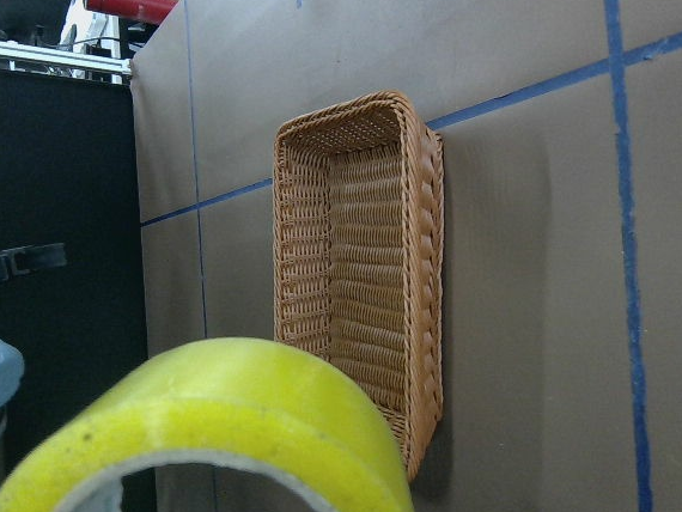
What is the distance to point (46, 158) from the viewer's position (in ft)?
4.162

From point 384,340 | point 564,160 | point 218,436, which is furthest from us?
point 384,340

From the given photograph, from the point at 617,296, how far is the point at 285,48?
0.544 metres

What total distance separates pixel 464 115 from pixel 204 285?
2.210 ft

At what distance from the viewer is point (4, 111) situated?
1.226 meters

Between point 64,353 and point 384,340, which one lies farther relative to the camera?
point 64,353

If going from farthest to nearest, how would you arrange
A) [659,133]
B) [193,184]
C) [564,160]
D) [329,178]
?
[193,184]
[329,178]
[564,160]
[659,133]

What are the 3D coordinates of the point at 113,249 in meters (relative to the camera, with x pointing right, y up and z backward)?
(-0.551, 0.016, -1.340)

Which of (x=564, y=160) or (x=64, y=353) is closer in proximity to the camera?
(x=564, y=160)

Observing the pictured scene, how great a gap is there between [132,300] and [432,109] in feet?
3.470

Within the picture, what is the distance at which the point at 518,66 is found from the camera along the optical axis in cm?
44.1

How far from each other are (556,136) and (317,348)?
1.214 feet

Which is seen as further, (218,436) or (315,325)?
(315,325)

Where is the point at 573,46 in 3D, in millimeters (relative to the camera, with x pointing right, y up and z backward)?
(169, 153, -401)

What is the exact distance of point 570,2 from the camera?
1.321ft

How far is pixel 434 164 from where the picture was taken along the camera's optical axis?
500mm

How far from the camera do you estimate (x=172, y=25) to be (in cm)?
111.0

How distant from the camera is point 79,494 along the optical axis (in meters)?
0.117

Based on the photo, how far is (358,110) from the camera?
0.505 m

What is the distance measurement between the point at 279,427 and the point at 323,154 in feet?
1.812

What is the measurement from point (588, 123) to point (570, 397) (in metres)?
0.202

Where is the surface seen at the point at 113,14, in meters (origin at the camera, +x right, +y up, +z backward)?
(-0.514, 0.544, -1.249)

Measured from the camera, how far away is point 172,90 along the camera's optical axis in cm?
112.7
